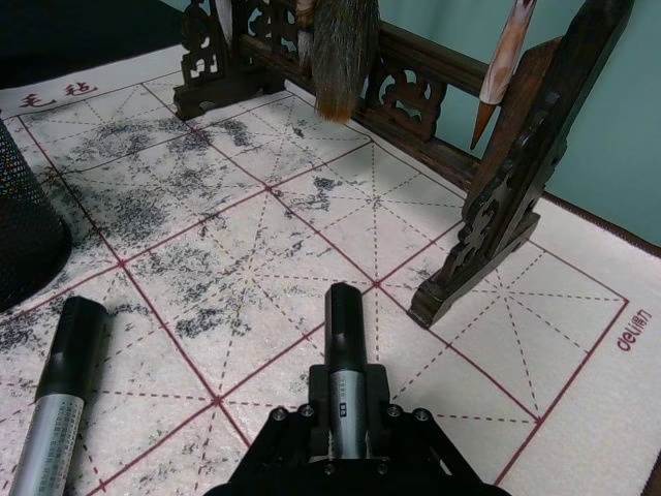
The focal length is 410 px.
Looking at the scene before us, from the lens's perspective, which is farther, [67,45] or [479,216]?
[67,45]

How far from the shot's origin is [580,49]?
14.0 centimetres

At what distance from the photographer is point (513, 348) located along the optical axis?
0.671 ft

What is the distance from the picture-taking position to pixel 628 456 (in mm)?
173

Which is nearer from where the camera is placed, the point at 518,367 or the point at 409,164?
the point at 518,367

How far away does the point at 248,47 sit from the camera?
0.300 m

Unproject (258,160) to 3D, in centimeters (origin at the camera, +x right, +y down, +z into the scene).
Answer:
(-5.4, -6.5, 29.9)

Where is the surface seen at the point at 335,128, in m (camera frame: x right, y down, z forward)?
(0.003, -0.099, 0.334)

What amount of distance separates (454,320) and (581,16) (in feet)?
0.466

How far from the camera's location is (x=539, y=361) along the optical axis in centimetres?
20.1

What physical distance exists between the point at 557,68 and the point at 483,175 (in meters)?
0.053

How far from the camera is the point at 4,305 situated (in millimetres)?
204

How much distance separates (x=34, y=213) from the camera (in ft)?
0.674

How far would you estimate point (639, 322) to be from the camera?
0.719 ft

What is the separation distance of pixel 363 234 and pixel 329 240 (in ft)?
0.071

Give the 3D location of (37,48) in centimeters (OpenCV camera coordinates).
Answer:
(-29.1, -19.9, 39.7)

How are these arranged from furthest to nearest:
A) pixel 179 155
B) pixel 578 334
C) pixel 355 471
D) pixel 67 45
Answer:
pixel 67 45 → pixel 179 155 → pixel 578 334 → pixel 355 471

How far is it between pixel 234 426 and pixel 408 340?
0.092 m

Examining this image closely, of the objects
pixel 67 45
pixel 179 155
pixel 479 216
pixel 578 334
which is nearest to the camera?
pixel 479 216

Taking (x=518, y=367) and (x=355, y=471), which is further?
(x=518, y=367)

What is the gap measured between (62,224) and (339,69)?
0.185 m

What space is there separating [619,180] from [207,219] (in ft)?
0.892

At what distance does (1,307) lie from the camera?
0.204m
